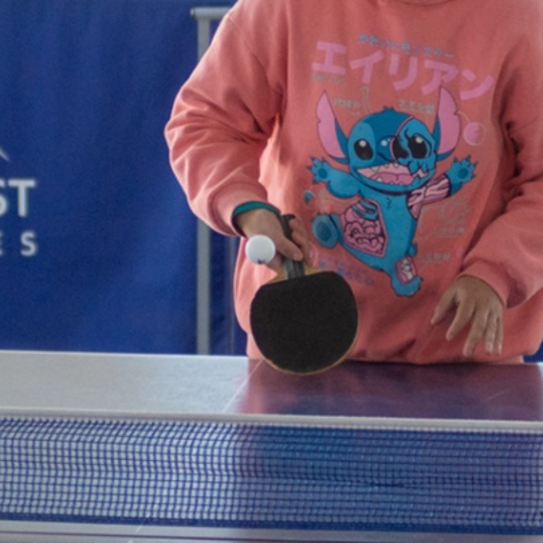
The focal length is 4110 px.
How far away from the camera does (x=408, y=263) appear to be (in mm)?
5777

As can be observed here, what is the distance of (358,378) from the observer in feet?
18.5

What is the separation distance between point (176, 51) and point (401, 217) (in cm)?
350

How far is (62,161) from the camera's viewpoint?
9.36 metres

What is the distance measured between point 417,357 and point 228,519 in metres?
1.03

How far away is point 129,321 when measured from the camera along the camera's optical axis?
31.2 ft

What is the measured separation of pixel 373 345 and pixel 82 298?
3711mm

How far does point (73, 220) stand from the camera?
942cm

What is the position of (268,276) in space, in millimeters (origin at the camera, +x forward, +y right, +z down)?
(5836, -4, 8)

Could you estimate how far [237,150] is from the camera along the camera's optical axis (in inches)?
231

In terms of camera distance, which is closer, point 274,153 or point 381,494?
point 381,494

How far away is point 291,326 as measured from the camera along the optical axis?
216 inches

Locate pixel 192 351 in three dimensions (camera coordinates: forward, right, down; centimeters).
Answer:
(962, -18, 19)

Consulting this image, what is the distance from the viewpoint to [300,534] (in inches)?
189

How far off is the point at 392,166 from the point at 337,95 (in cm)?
15

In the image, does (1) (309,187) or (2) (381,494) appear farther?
(1) (309,187)

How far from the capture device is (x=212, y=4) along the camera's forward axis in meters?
9.02

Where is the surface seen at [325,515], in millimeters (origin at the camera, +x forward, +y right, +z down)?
(4853, 63, 287)

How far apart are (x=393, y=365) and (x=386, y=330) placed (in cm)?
6

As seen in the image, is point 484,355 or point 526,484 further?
point 484,355

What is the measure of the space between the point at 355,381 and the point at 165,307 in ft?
12.8
